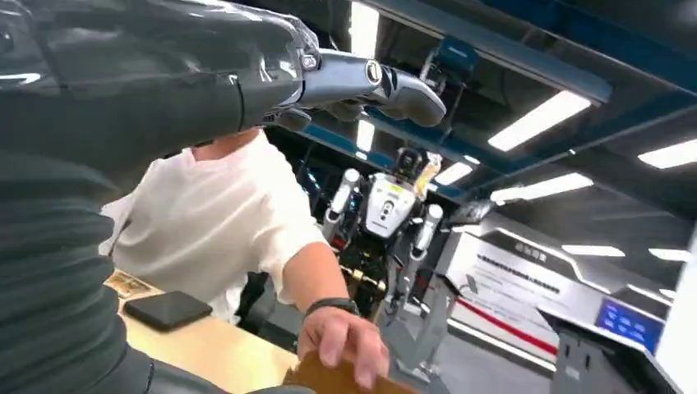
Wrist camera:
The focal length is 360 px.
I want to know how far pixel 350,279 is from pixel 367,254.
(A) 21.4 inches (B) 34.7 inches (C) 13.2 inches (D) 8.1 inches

D

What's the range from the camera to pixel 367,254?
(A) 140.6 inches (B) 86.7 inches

B

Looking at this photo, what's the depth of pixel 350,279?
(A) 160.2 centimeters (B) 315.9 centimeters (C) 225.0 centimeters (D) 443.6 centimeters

C

